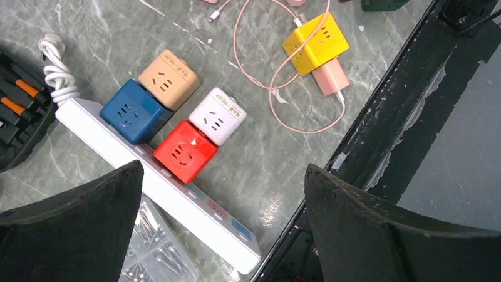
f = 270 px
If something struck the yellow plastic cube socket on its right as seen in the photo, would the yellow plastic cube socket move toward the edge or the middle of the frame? the middle
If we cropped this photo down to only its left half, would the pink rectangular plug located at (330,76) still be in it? no
